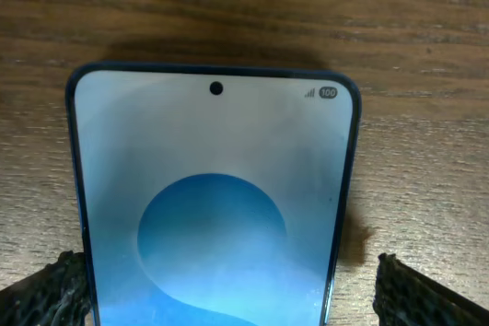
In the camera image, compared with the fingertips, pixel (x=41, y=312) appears lower.
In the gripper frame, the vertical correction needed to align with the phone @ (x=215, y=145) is 4.3 centimeters up.
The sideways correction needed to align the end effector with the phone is 0.6 centimeters left.
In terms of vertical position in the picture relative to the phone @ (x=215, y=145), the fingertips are further down.
